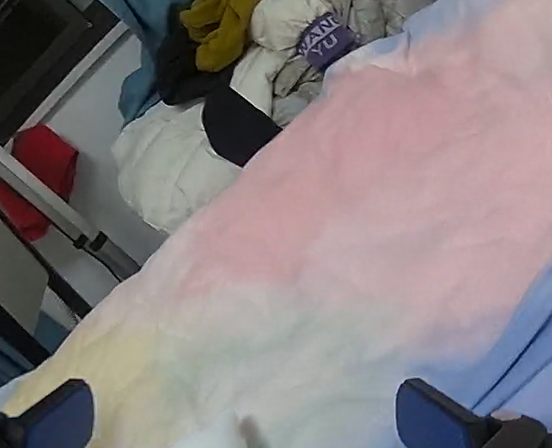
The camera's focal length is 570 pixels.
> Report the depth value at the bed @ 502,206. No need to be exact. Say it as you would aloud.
Thirty-five centimetres.
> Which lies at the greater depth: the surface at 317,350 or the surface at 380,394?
The surface at 317,350.
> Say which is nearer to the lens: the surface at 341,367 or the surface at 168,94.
The surface at 341,367.
